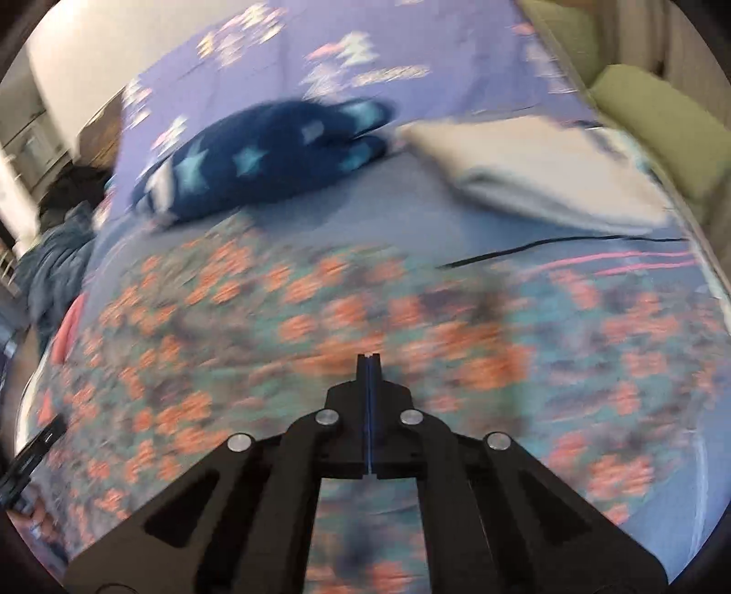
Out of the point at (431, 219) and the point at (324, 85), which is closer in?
The point at (431, 219)
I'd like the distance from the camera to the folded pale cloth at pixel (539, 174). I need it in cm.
14.8 centimetres
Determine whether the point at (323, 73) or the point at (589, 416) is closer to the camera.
The point at (589, 416)
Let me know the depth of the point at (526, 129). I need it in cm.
25.9 centimetres
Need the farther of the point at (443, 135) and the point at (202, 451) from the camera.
The point at (443, 135)
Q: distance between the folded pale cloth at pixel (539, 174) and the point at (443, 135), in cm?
9.8 centimetres
